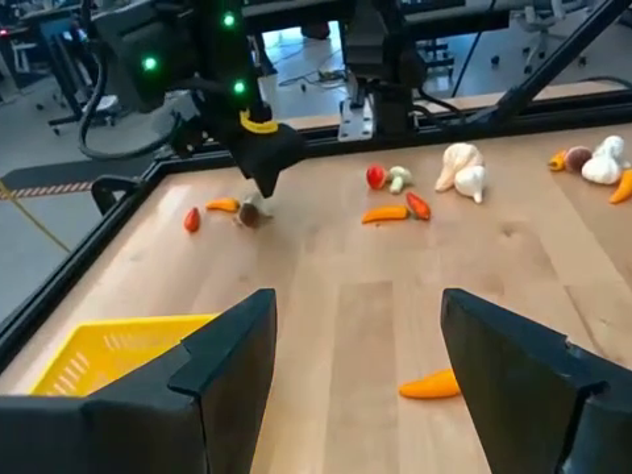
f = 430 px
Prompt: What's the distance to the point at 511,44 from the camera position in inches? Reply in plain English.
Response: 142.9 inches from the camera.

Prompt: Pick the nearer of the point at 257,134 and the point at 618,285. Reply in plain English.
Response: It's the point at 618,285.

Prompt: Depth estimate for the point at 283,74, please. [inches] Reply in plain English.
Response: It's about 154.0 inches away.

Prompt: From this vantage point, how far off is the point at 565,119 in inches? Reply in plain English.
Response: 22.2 inches from the camera.

